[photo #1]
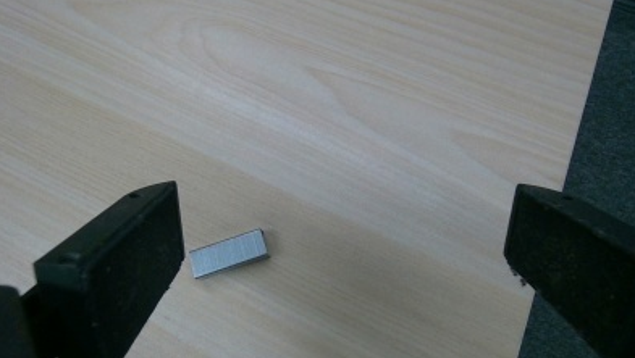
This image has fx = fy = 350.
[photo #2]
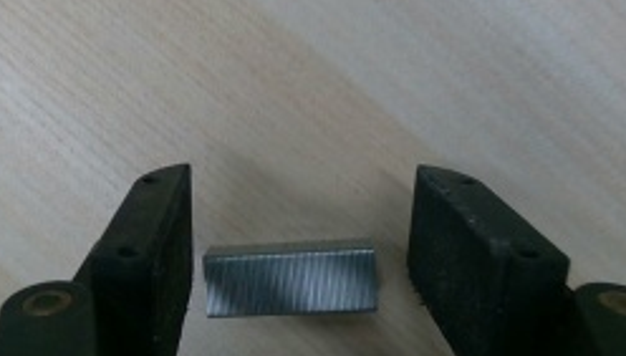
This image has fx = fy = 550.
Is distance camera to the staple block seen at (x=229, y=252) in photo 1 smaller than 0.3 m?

Yes.

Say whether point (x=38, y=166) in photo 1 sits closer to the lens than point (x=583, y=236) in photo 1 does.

No.

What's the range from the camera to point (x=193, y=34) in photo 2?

Point (x=193, y=34) in photo 2 sits about 0.11 m away.

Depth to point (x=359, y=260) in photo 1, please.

Approximately 0.16 m.

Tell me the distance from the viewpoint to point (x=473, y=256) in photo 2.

0.08 m from the camera.

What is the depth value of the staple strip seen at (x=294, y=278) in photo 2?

It's roughly 0.11 m from the lens.

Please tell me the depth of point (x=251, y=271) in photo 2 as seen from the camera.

Roughly 0.11 m.

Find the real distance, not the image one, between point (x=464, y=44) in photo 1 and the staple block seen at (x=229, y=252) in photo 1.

Close to 0.17 m.

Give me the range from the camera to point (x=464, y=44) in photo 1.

It's 0.20 m away.

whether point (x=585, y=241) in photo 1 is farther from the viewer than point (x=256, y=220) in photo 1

No.

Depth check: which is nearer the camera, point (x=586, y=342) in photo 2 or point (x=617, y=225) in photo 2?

I'd say point (x=586, y=342) in photo 2.

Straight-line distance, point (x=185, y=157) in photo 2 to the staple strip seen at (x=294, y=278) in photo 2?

Approximately 0.03 m.

